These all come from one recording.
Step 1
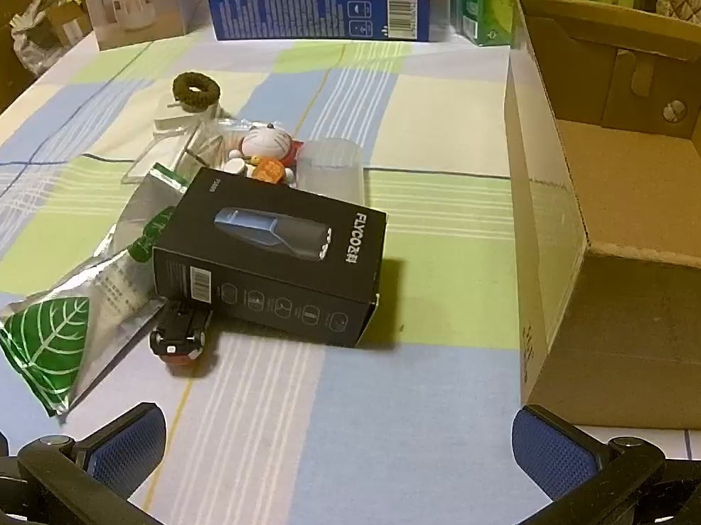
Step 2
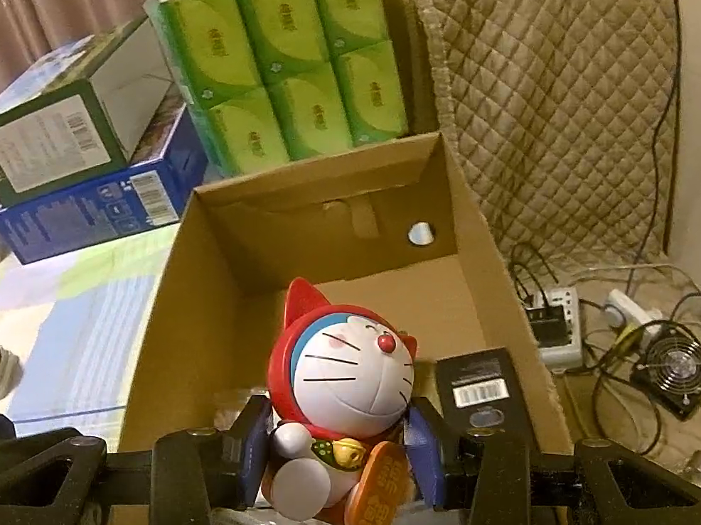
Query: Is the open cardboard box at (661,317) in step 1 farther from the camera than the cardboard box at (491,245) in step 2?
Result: no
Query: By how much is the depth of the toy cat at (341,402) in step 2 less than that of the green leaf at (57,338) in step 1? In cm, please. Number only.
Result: 16.3
